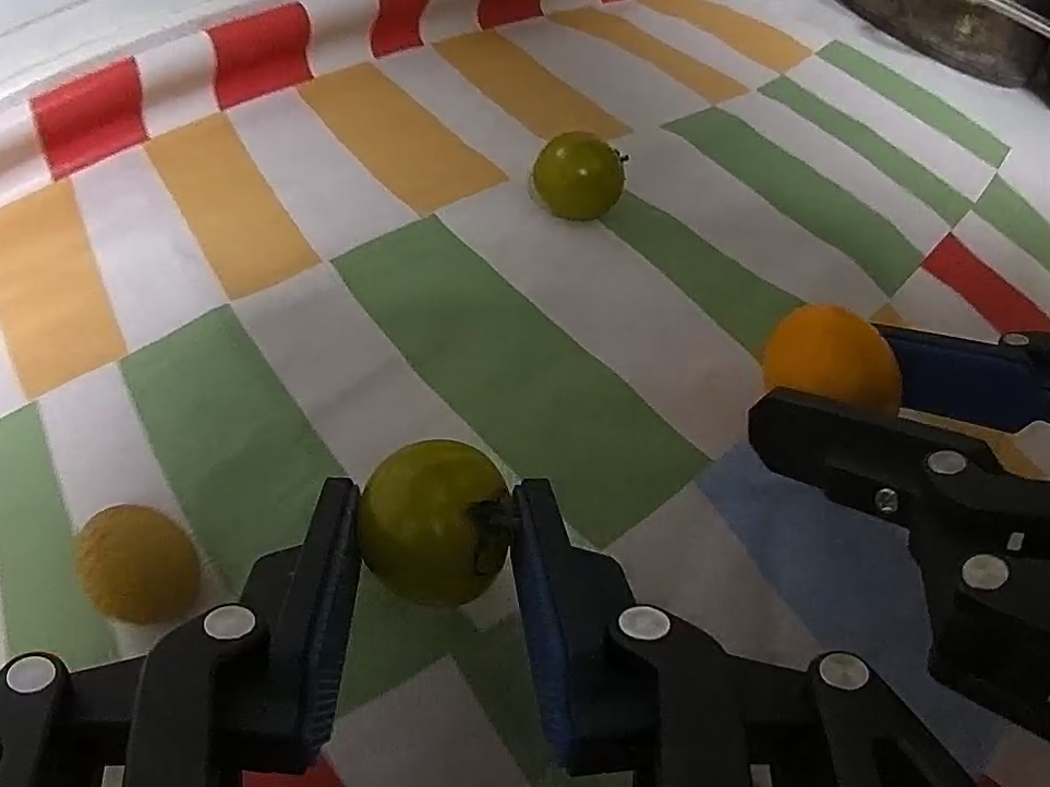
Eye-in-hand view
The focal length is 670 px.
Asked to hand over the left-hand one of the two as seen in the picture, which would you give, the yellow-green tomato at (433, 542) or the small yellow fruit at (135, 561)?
The small yellow fruit
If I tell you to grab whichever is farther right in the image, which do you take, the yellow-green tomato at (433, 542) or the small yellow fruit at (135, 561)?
The yellow-green tomato
